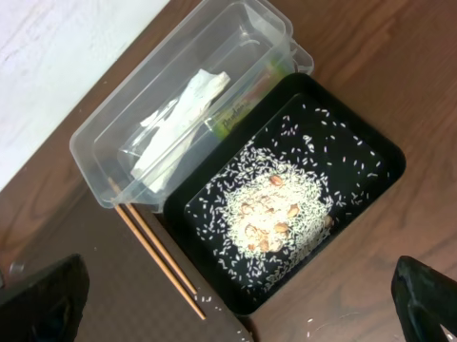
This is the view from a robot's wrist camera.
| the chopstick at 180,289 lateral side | left |
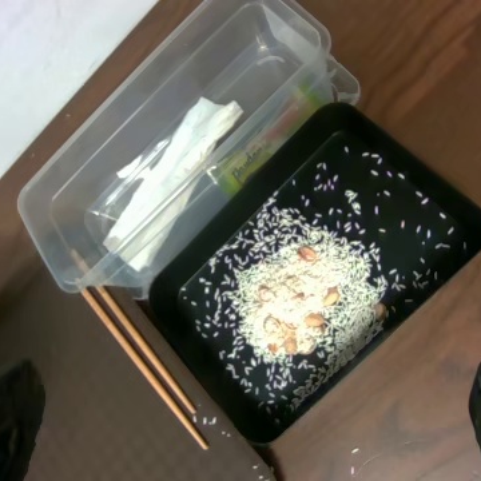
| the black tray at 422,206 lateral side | right |
